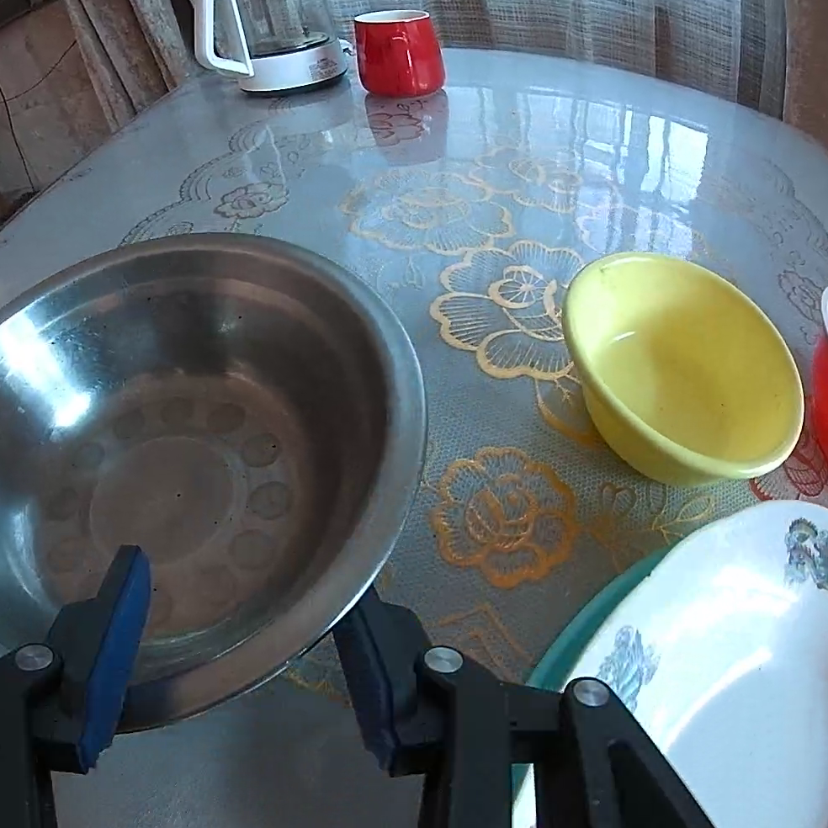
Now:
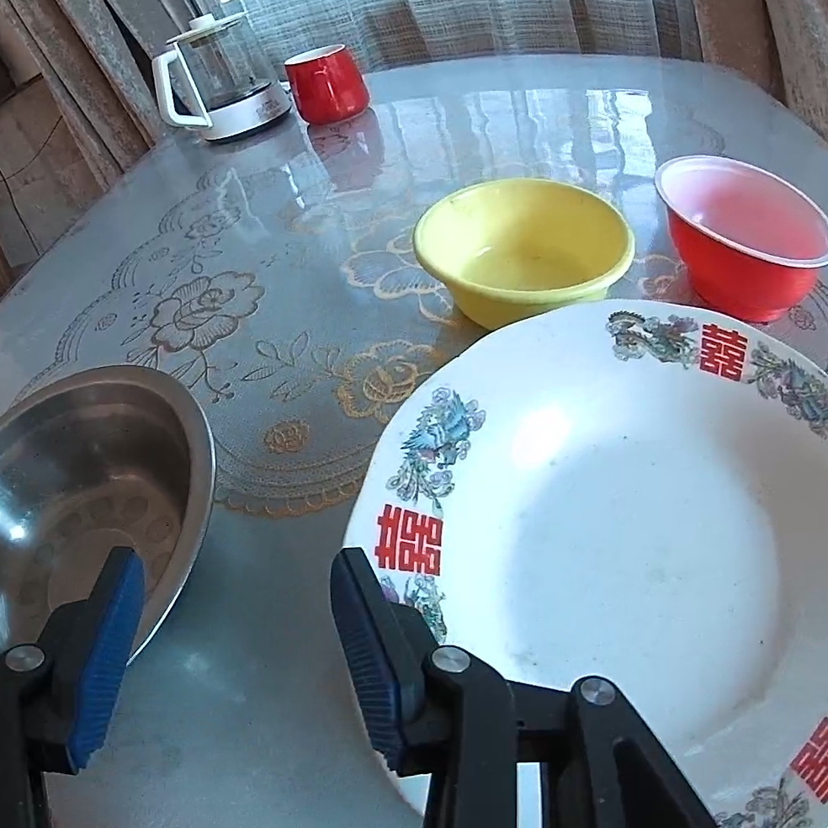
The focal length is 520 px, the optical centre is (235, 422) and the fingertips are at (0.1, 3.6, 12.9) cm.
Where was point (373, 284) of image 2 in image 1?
[475, 348]
